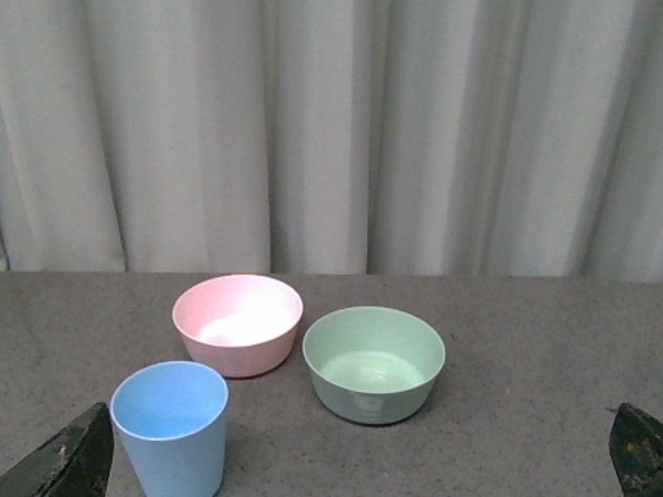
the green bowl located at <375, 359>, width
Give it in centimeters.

11.3

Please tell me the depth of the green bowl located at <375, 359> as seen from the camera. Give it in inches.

21.9

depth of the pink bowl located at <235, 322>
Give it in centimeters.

60.7

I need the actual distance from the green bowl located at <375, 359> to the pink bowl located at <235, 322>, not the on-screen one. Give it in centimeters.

14.6

